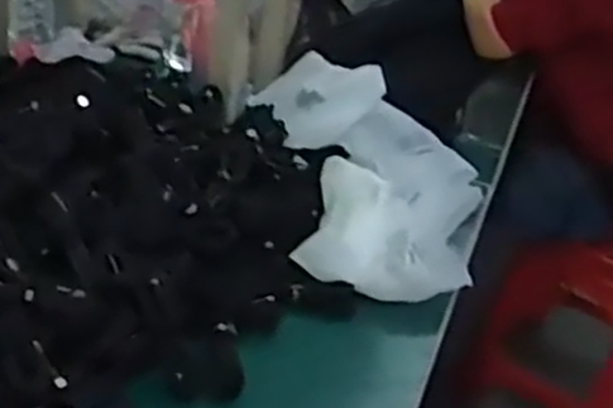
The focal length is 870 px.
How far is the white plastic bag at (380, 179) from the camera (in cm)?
96.8
